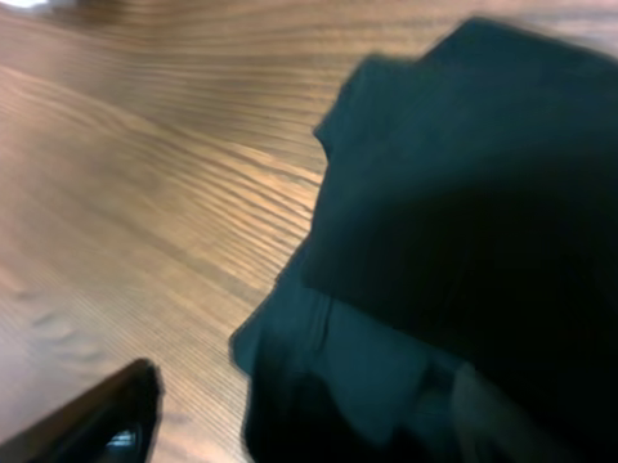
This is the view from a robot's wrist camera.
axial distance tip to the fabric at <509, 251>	3 in
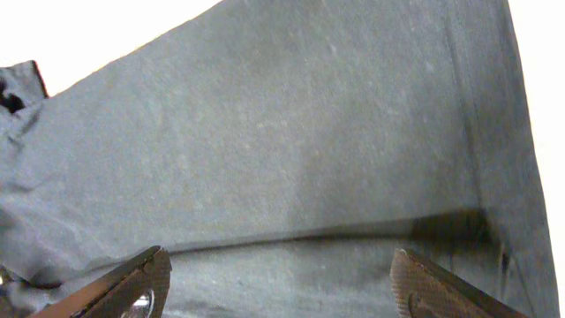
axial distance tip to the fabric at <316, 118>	3 in
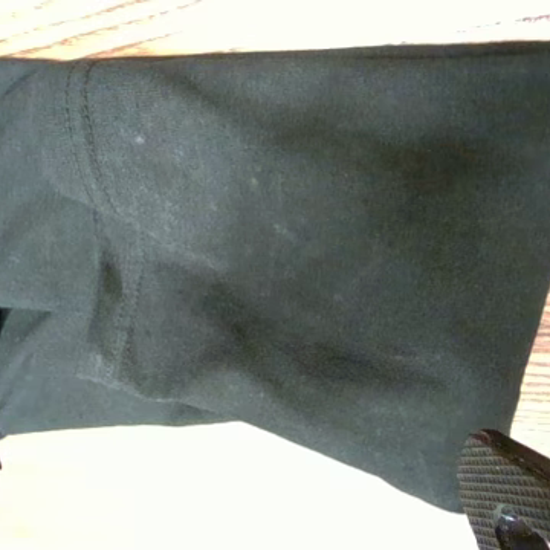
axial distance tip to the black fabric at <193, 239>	4 in
